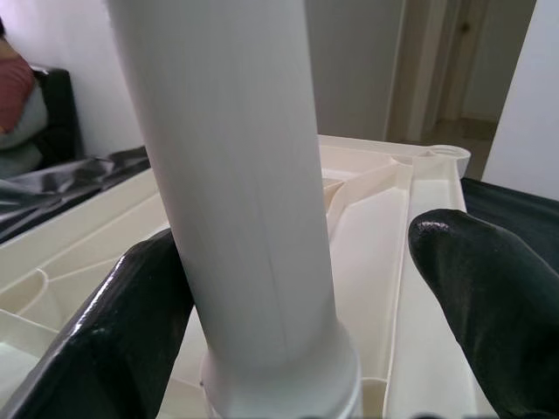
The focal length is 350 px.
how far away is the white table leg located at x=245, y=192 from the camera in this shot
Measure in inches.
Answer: Estimated at 2.6 inches.
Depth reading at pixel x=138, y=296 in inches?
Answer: Maybe 2.6 inches.
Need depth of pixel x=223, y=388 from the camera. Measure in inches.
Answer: It's 3.3 inches away.
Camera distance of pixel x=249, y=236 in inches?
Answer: Around 2.7 inches.
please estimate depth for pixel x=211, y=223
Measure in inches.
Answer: It's about 2.7 inches away.
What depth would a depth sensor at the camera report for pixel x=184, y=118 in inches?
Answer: Its depth is about 2.4 inches.
